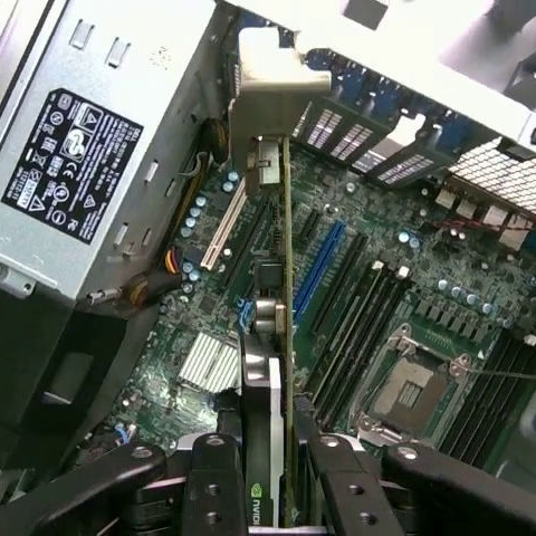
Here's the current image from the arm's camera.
Question: Which way should the wrist camera pan, right or left, to bring the square processor socket to the middle of the image?
Answer: right

Question: If a sheet were pulled sideways across the picture so it covered the gpu before the square processor socket, which side would it come from, right or left?
Answer: left

Question: To reach the motherboard seen at x=382, y=280 from the image centre, should the gripper move towards or away from the image's right edge?
Answer: towards

